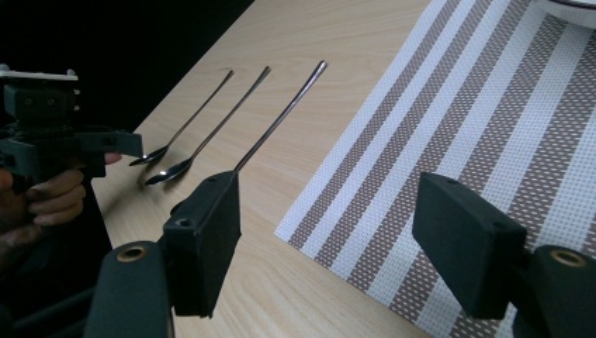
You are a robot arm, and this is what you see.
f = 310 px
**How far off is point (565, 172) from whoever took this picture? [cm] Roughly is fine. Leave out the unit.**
11

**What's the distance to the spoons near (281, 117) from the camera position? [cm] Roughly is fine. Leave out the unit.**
26

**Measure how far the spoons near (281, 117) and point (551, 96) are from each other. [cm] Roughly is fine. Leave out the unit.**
18

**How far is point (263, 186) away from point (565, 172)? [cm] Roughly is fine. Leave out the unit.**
16

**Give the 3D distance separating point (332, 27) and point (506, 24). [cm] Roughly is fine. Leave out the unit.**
18

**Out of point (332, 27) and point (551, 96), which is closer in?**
point (551, 96)

